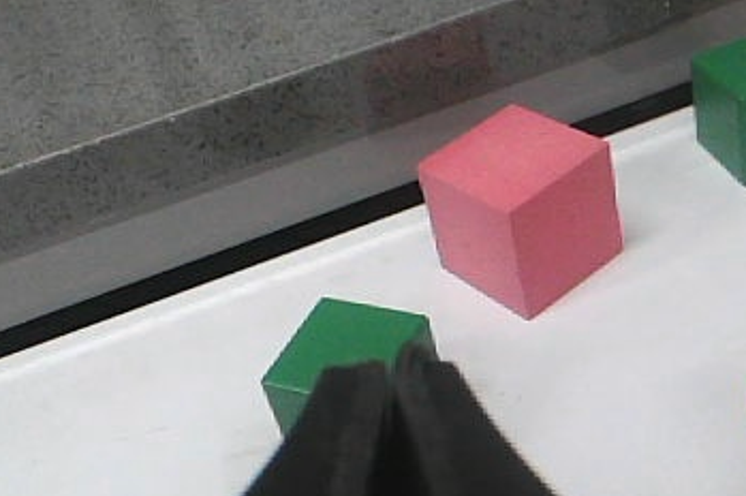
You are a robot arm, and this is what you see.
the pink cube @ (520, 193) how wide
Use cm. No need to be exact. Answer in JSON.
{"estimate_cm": 9}
